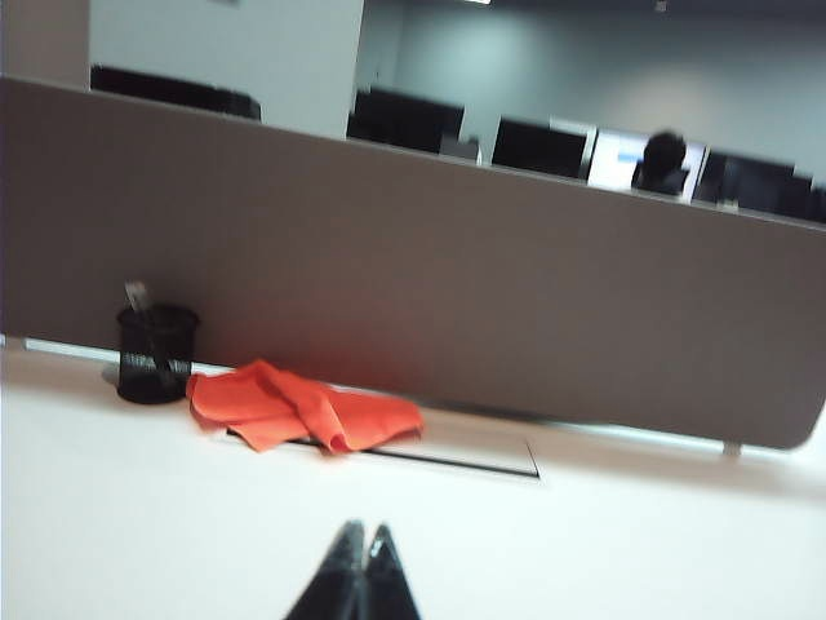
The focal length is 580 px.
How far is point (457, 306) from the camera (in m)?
0.757
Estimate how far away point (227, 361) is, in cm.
78.5
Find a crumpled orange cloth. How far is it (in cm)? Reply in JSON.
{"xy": [303, 407], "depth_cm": 72.0}
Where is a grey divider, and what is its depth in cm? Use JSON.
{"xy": [413, 286], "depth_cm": 74.7}
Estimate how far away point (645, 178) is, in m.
3.329
